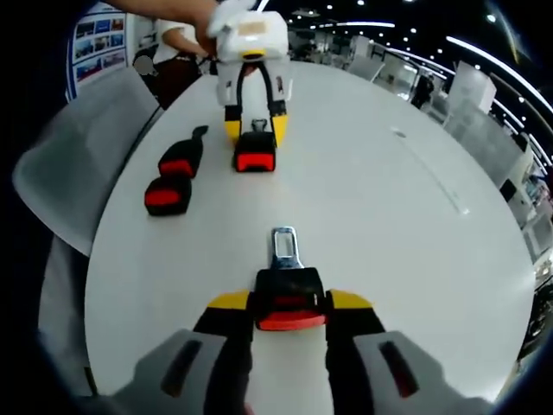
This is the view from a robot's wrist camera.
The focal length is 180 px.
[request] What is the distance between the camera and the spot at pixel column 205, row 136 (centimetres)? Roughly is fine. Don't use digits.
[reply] Twenty-eight centimetres
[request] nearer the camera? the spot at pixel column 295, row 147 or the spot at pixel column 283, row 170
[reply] The spot at pixel column 283, row 170
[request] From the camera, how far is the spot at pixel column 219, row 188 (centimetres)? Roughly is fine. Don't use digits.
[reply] Twenty-one centimetres
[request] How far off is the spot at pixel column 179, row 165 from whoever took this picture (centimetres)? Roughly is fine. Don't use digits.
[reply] Nineteen centimetres
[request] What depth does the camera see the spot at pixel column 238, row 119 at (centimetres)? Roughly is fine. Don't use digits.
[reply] Twenty-one centimetres
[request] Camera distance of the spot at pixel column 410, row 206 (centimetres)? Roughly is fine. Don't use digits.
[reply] Twenty-two centimetres
